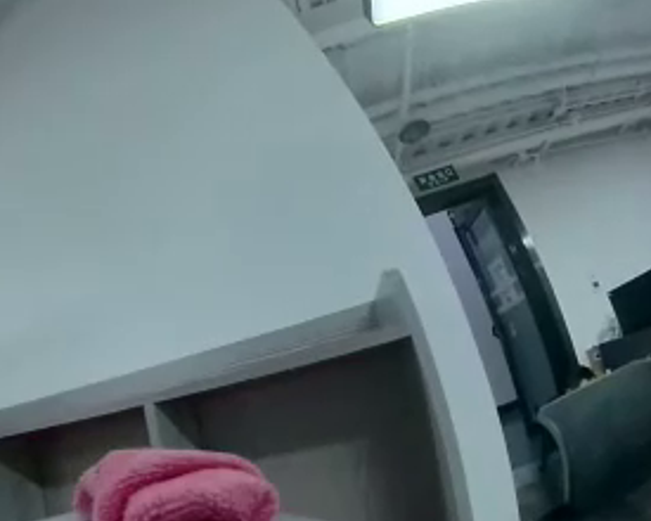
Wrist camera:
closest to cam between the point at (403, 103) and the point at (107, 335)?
The point at (107, 335).
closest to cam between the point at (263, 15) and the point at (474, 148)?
The point at (263, 15).
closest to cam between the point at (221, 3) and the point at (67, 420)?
The point at (67, 420).
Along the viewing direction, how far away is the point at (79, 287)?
Approx. 19.1 inches.
